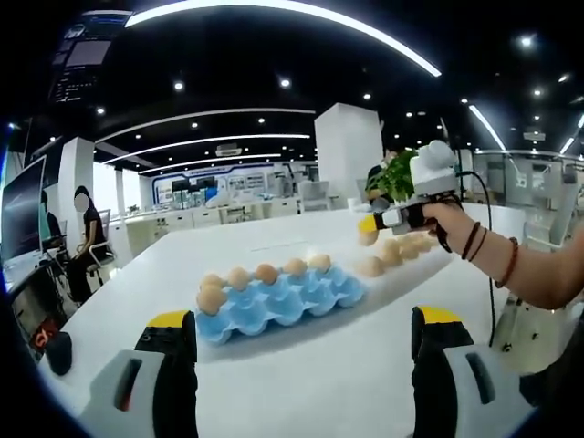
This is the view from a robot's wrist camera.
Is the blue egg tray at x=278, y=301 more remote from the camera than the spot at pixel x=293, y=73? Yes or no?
No.
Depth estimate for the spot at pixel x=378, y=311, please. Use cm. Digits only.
24.5
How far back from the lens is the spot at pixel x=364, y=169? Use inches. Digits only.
144.0
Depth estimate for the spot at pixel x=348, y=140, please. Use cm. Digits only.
348.8
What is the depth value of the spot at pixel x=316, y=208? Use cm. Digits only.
325.9
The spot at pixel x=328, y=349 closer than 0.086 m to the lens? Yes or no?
No.
